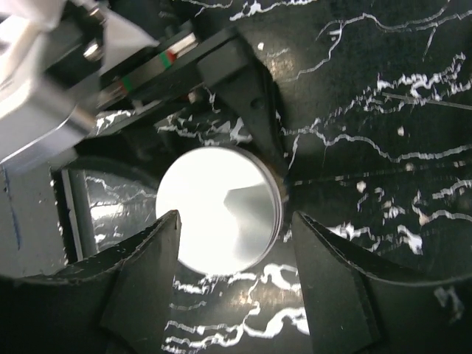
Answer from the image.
- What is the forward (approach-axis) distance from the jaw tips to the round silver lid?
- About 2.6 cm
- how far is the round silver lid off the gripper centerline, left or right?
- 0.6 cm left
